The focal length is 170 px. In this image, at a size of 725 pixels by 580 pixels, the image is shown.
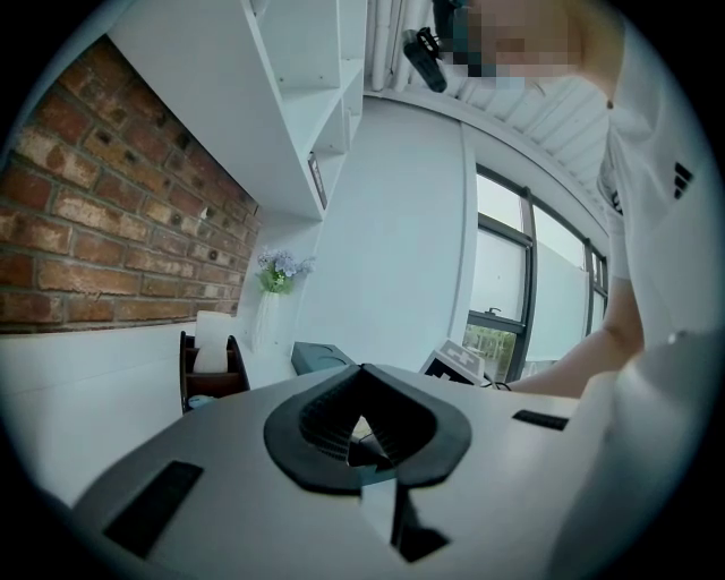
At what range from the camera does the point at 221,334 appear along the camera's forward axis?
245mm

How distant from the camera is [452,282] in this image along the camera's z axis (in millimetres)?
916

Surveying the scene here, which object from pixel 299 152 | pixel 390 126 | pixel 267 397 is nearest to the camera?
pixel 267 397

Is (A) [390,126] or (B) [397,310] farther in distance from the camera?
(A) [390,126]

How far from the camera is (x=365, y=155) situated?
964 millimetres

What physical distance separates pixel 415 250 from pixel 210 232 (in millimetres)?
922

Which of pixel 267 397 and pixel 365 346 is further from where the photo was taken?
pixel 365 346

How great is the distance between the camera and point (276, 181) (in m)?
0.395

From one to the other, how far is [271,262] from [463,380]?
52.7cm

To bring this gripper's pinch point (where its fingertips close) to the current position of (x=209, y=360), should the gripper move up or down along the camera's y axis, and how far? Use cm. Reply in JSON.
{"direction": "down", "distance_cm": 6.7}

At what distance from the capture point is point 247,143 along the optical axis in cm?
25.4

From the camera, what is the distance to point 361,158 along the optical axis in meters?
0.961

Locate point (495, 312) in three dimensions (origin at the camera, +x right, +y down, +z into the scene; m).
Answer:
(1.154, 0.237, 1.210)

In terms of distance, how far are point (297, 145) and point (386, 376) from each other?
404mm

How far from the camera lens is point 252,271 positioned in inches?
22.68

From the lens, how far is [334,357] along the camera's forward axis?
1.601ft

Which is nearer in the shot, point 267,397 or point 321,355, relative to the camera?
point 267,397

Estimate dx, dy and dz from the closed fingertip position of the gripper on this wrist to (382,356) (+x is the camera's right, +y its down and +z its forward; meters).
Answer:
(0.116, 0.330, 0.749)

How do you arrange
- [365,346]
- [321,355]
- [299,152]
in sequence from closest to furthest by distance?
1. [299,152]
2. [321,355]
3. [365,346]

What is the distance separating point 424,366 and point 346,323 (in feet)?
2.350

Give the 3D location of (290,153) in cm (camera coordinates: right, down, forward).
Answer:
(-13.9, -26.8, 28.5)

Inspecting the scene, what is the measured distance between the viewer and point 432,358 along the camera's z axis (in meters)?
0.171

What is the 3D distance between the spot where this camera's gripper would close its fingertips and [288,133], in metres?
0.370

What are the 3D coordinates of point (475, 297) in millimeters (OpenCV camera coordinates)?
(925, 106, 1204)

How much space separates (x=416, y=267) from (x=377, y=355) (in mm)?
515

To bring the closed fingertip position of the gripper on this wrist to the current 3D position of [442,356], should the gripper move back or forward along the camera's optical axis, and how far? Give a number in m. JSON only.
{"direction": "forward", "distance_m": 0.056}

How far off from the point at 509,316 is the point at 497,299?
8.57 inches
